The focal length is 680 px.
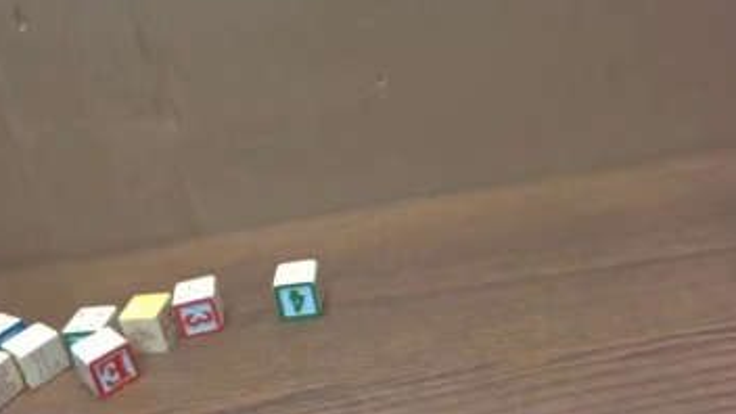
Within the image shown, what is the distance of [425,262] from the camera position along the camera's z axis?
52.3 cm

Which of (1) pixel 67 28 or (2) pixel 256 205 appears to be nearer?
(1) pixel 67 28

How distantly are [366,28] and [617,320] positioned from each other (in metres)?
0.306

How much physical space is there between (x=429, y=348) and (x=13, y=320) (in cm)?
30.5

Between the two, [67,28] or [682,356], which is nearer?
[682,356]

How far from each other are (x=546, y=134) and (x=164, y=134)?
1.125ft

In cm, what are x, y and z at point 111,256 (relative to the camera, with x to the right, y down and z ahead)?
(-24.6, 4.7, 63.5)

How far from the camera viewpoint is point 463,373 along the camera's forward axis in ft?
1.311

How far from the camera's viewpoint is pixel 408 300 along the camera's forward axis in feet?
1.575

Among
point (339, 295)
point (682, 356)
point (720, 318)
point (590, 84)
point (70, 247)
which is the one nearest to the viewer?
point (682, 356)

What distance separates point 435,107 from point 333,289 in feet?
0.643

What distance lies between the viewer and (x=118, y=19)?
55.9 centimetres

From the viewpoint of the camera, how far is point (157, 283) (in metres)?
0.567

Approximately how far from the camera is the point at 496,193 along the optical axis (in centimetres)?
61.8

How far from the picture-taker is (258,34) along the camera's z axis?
57.0cm

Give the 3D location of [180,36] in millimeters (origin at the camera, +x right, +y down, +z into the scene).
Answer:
(-159, -144, 568)

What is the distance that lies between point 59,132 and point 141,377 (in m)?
0.270

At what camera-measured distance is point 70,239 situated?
2.109 feet

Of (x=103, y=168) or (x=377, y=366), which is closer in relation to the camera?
(x=377, y=366)

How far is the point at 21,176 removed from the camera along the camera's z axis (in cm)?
61.4

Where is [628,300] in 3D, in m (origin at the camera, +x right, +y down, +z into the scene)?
(0.163, 0.059, 0.439)

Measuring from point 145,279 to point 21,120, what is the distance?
0.608ft

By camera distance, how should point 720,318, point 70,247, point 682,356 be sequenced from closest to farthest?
1. point 682,356
2. point 720,318
3. point 70,247
